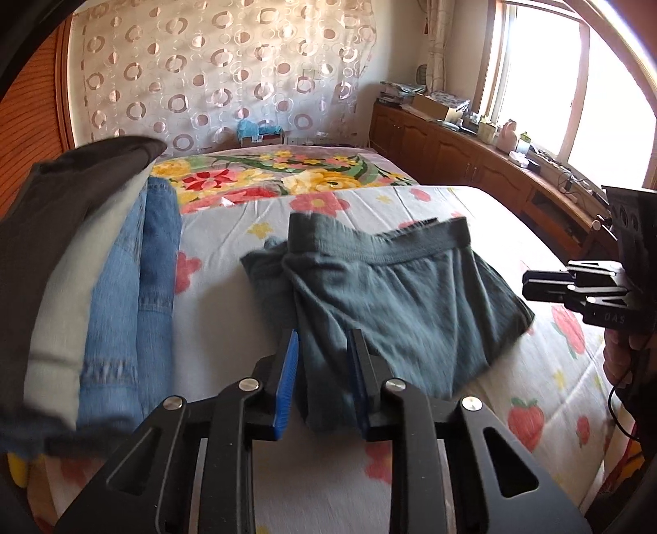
I need to know which of the spot at [523, 337] and the spot at [473, 164] is farther from the camera.
That's the spot at [473, 164].

Figure out whether the spot at [153, 359] or the spot at [403, 113] is nearer the camera.
It looks like the spot at [153, 359] is nearer.

Depth-wise, which is further back, the spot at [436, 158] or the spot at [343, 463]?
The spot at [436, 158].

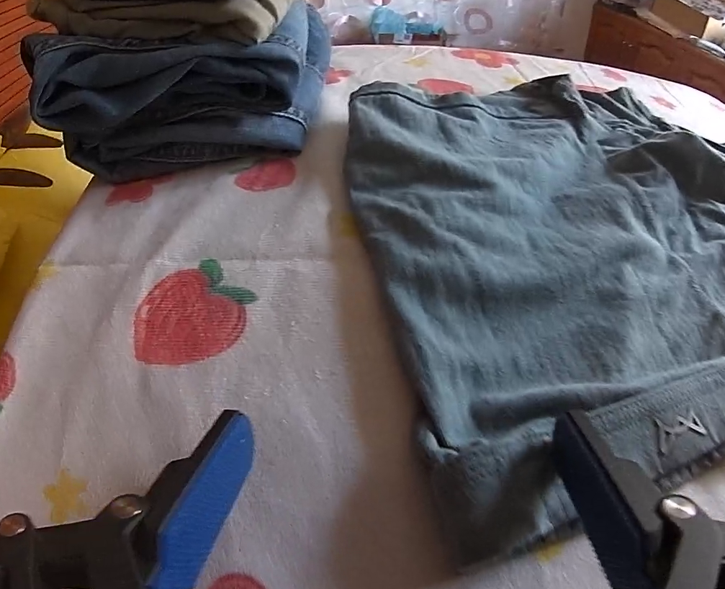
I need to know which of the spot at [533, 256] and the spot at [294, 81] is farther from the camera.
That's the spot at [294, 81].

Figure out whether the spot at [78, 287] or the spot at [430, 334] is nearer the camera.
It looks like the spot at [430, 334] is nearer.

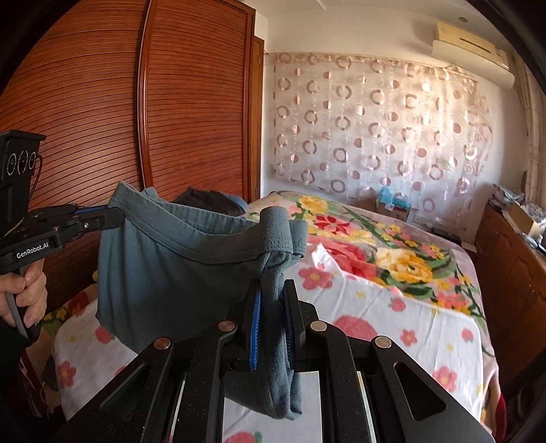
I need to know which of the spot at [348, 133] and the spot at [243, 393] is farther from the camera.
That's the spot at [348, 133].

Figure out whether the spot at [206, 167] or the spot at [191, 109] is nearer the camera.
It looks like the spot at [191, 109] is nearer.

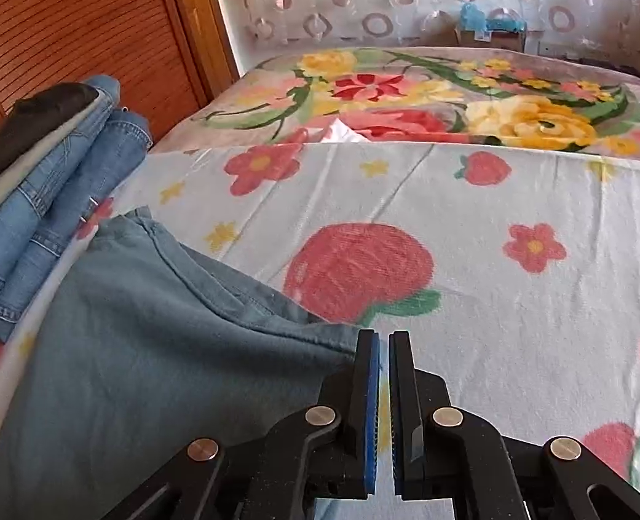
I need to know which of the spot at [378, 19] and the spot at [331, 286] is farther from the camera.
That's the spot at [378, 19].

Figure out whether the spot at [94, 367] or the spot at [295, 23] is nearer the camera.
It looks like the spot at [94, 367] is nearer.

